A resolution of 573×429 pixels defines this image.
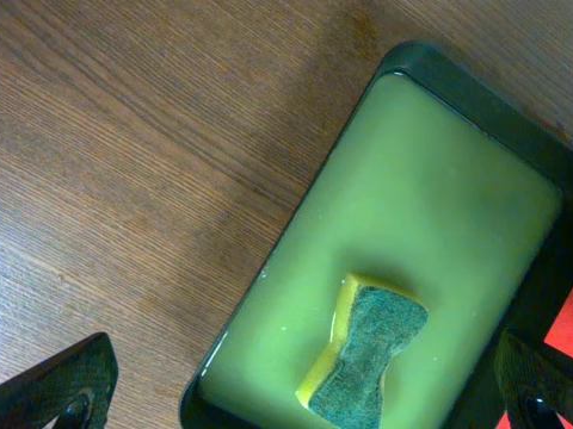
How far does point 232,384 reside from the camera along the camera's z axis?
255mm

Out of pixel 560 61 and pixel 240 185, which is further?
pixel 560 61

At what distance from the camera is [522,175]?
0.276m

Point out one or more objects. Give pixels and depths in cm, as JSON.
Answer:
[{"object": "sponge", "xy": [368, 359], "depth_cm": 24.1}]

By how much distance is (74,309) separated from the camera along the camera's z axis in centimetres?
24.9

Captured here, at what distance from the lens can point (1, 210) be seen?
242 millimetres

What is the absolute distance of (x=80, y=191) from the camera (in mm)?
247

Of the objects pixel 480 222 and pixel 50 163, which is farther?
pixel 480 222

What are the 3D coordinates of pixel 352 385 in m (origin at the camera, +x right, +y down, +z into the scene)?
(0.042, 0.108, 0.242)

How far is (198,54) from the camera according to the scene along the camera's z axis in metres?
0.252

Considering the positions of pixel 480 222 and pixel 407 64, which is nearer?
pixel 407 64

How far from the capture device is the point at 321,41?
0.261m

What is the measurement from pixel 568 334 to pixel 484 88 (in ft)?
0.679

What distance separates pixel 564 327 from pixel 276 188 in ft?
0.816

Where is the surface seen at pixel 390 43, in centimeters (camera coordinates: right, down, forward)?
(7.4, -12.0, 26.8)

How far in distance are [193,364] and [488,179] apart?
0.797 ft

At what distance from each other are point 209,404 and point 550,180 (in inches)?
11.39

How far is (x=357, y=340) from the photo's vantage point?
0.243m
